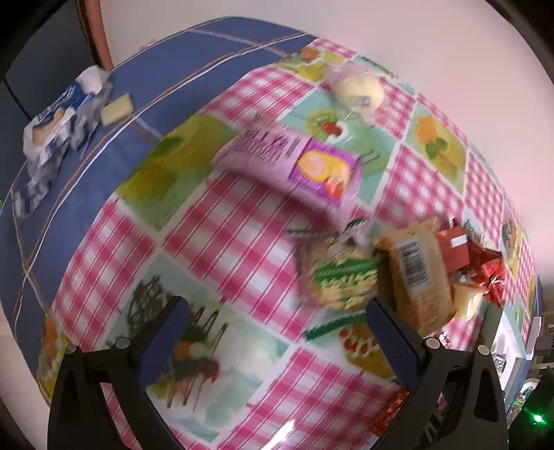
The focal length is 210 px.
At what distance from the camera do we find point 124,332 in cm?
11.8

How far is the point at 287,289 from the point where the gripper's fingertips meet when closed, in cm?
1.8

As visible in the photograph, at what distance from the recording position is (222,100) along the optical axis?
184 mm

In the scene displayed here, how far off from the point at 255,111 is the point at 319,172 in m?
0.109

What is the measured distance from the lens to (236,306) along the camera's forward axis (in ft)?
0.455

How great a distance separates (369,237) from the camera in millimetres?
167

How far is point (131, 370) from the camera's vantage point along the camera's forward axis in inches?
1.95

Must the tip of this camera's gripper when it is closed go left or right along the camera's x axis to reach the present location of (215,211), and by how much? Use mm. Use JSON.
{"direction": "left", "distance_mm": 45}

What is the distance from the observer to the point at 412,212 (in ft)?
0.595

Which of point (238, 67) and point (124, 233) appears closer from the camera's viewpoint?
point (124, 233)

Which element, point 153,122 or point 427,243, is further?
point 153,122

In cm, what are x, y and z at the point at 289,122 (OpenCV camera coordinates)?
(1.3, -11.4, 18.7)

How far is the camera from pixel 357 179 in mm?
144

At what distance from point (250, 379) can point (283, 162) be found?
0.152 m

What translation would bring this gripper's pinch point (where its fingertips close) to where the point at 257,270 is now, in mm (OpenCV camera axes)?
(-13, -12, 17)

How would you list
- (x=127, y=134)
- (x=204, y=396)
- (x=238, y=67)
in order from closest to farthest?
(x=204, y=396)
(x=127, y=134)
(x=238, y=67)

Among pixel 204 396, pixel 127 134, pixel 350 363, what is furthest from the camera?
pixel 127 134

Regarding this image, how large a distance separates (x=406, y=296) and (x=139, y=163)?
24.4cm

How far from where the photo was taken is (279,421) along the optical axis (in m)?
0.118

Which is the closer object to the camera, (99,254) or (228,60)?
(99,254)

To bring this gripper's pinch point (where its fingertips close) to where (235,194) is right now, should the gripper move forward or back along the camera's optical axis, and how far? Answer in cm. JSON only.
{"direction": "forward", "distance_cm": 2.9}

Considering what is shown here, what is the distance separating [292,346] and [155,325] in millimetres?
97

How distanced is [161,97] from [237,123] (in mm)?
110

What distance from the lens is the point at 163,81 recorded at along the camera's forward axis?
0.188 metres

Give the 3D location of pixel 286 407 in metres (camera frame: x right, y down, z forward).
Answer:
(0.008, 0.127, 0.122)

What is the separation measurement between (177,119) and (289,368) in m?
0.241

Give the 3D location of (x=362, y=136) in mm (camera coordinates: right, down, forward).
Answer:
(93, -109, 197)
